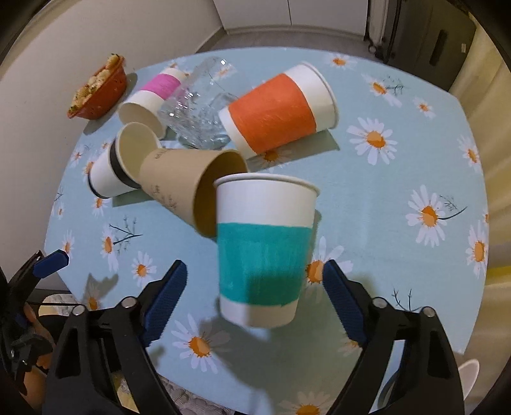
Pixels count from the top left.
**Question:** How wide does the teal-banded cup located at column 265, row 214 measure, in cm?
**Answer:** 5.5

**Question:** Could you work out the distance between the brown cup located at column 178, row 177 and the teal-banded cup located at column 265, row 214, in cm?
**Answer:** 6.9

